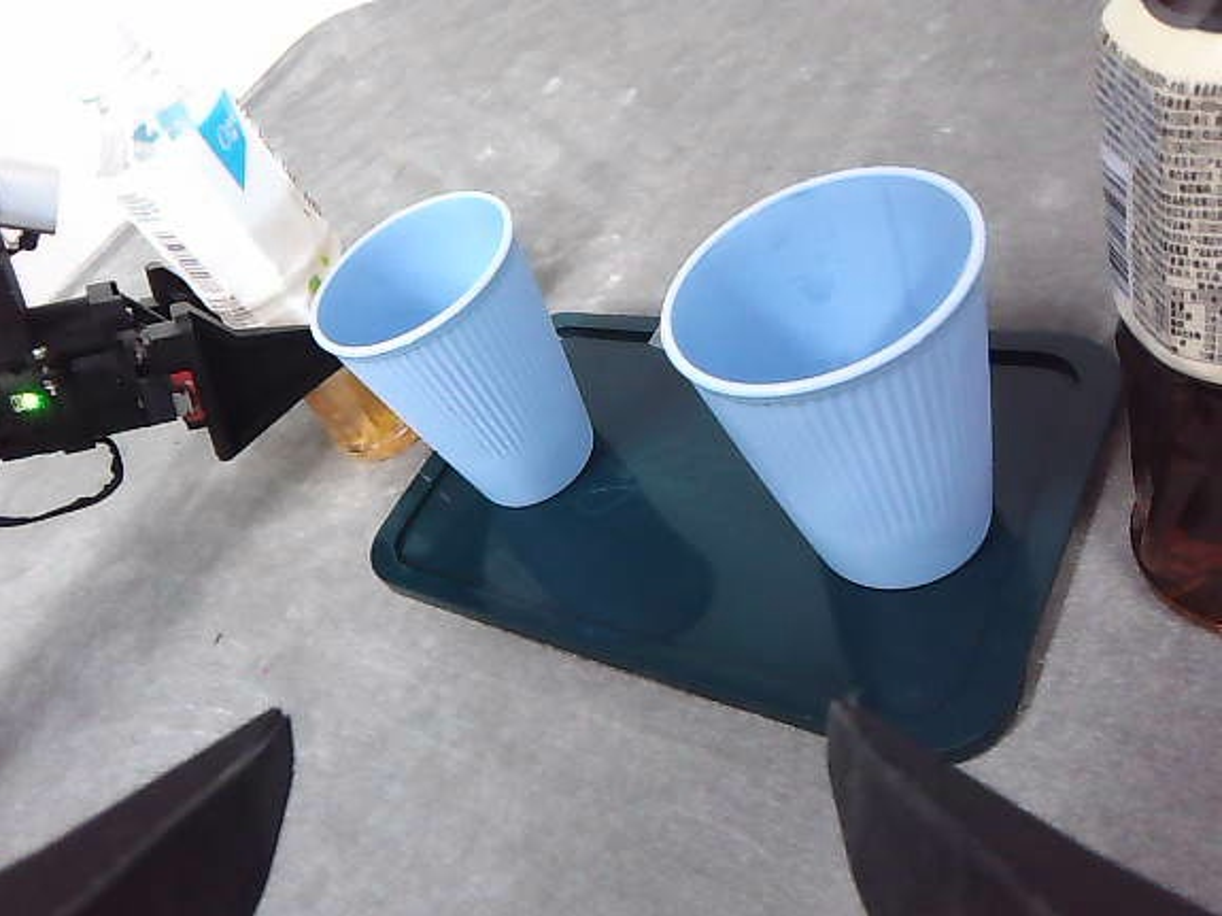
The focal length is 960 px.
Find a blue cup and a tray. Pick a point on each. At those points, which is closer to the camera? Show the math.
Blue cup: at (823, 319), depth ≈ 29.2 cm
Tray: at (662, 568), depth ≈ 34.9 cm
Comparison: 29.2 < 34.9
Closer to the camera: blue cup
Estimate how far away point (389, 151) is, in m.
0.685
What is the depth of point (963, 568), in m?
0.296
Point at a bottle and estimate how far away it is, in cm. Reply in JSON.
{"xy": [1159, 43], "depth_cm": 15.2}
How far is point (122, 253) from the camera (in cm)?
80.6
